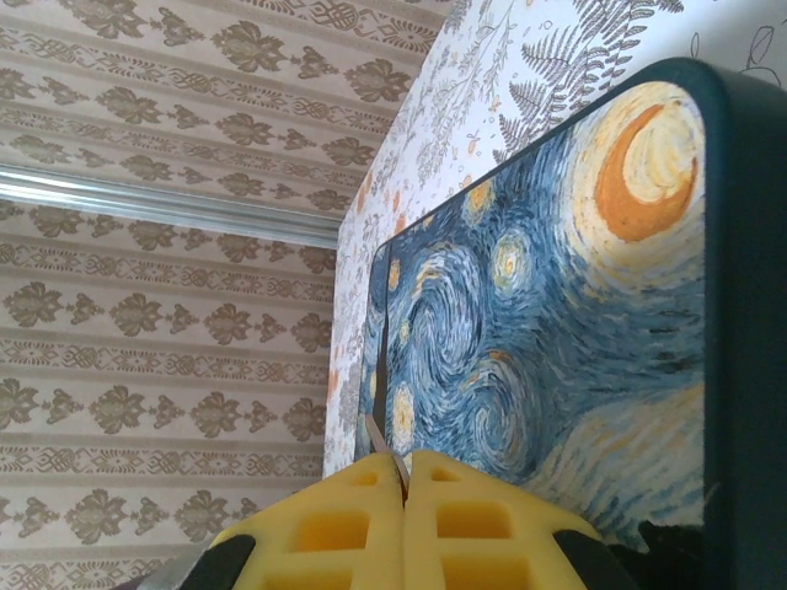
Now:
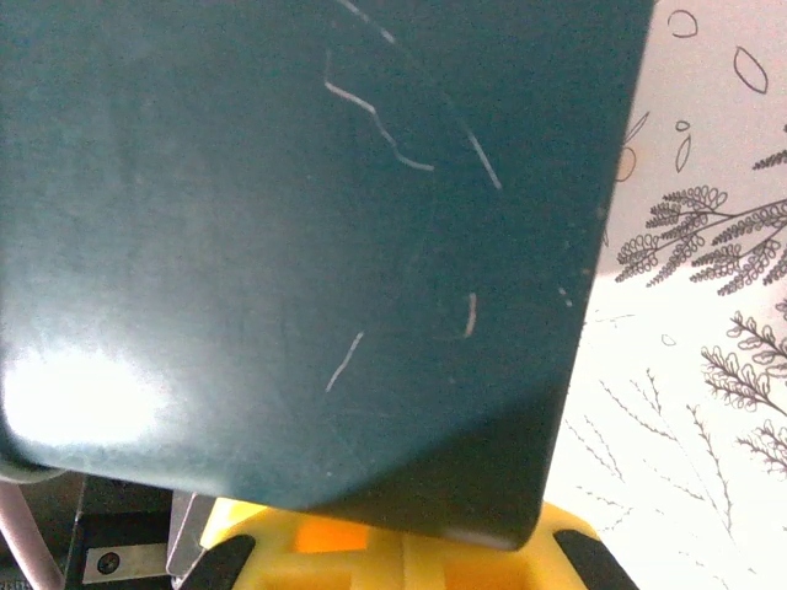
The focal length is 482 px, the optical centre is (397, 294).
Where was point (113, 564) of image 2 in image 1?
out of view
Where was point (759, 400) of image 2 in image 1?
out of view
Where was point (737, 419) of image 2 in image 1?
out of view
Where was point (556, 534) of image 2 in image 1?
on the gripper
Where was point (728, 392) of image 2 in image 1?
out of view
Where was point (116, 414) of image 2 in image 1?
out of view
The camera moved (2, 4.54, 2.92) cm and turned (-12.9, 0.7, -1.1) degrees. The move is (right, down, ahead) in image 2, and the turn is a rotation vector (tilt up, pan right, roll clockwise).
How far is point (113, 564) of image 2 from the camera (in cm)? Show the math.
Same point in image 1: out of view, so can't triangulate
Depth ≈ 14.4 cm
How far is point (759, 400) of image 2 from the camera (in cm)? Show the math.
Same point in image 1: out of view, so can't triangulate
Depth ≈ 9.2 cm
